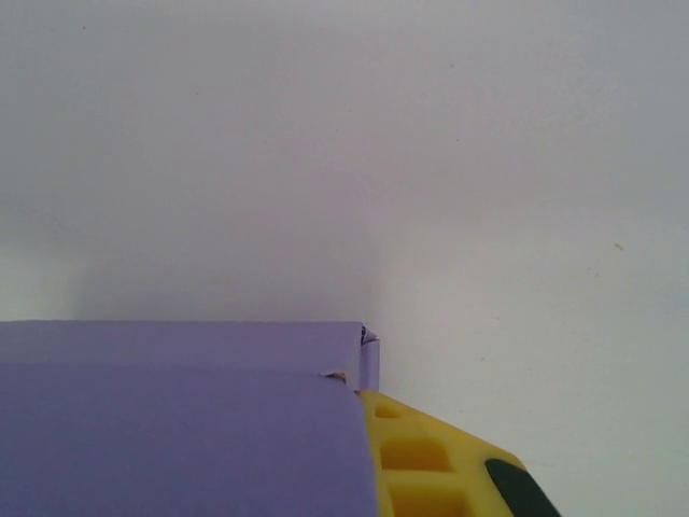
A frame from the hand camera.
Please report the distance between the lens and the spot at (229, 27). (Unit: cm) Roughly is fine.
23
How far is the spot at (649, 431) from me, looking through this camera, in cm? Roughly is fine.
23
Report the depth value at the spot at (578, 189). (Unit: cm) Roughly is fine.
24
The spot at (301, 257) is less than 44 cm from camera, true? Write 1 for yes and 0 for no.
1
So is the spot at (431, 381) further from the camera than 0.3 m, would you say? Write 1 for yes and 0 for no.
0
